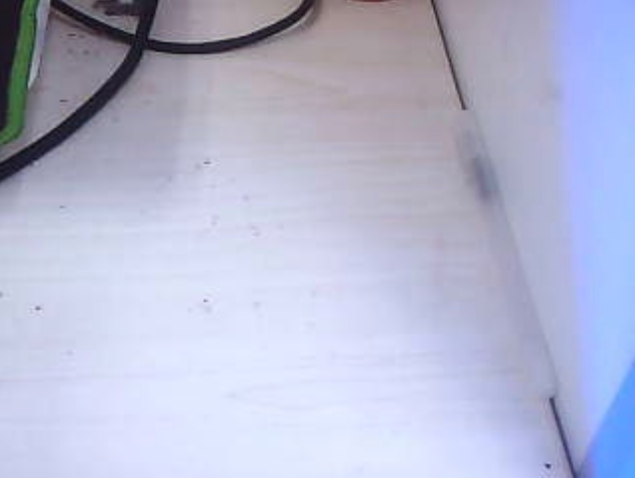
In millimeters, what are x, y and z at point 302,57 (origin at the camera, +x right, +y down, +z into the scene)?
(-7, -87, 442)

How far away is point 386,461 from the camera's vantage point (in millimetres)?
292

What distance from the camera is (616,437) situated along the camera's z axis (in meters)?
0.26

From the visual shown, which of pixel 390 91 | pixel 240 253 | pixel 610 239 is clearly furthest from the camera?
pixel 390 91

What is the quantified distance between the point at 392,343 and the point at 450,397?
0.03m

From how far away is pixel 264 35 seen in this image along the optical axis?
448 mm

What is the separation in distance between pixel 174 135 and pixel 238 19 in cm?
9.3

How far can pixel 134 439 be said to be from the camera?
29.4 centimetres

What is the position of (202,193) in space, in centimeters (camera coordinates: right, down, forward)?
(-4.7, -1.9, 37.4)

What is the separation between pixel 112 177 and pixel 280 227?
0.07 m

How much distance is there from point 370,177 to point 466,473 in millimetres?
141

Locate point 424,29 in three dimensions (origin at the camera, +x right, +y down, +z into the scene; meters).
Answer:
(0.054, -0.105, 0.462)

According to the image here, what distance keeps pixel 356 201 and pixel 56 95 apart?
0.479ft

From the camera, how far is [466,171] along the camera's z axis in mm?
389

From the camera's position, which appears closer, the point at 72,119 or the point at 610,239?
the point at 610,239

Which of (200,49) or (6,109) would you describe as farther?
(200,49)

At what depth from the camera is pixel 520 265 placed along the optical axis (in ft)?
1.15

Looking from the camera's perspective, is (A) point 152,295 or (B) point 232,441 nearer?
(B) point 232,441

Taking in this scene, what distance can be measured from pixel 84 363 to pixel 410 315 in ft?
0.39

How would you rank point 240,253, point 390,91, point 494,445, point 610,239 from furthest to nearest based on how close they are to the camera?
point 390,91, point 240,253, point 494,445, point 610,239

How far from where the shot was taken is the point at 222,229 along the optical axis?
0.36 m

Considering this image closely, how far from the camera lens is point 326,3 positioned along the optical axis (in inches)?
18.70

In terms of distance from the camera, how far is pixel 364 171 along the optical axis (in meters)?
0.39
